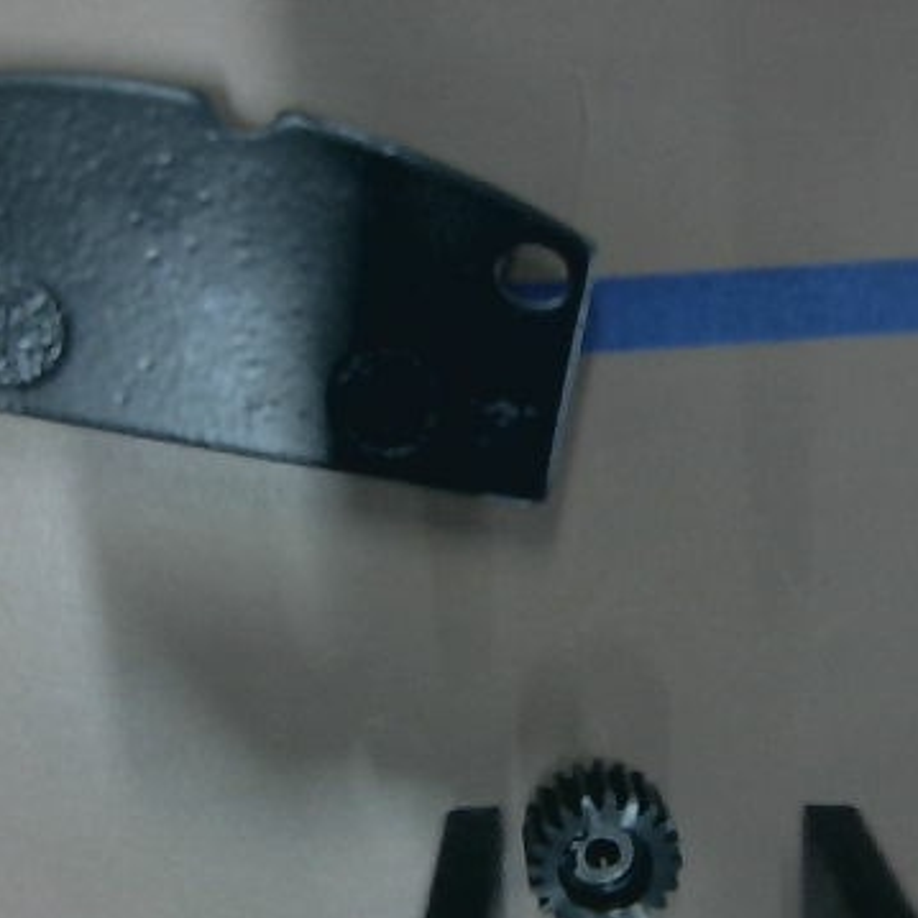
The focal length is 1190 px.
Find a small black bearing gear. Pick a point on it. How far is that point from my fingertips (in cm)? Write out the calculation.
Where the fingertips would meet: pixel (651, 877), depth ~ 16.0 cm
Small black bearing gear: pixel (599, 832), depth ~ 16.6 cm
Forward = object depth - fingertip depth = 16.6 - 16.0 = 0.6 cm
Right of the fingertips ~ -0.7 cm
Down from the fingertips ~ -0.4 cm
Distance = sqrt(forward**2 + right**2 + down**2) = sqrt(0.6**2 + (-0.7)**2 + (-0.4)**2) = 1.0 cm
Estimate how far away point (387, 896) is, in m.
0.17
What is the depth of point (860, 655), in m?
0.17
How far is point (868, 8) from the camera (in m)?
0.15
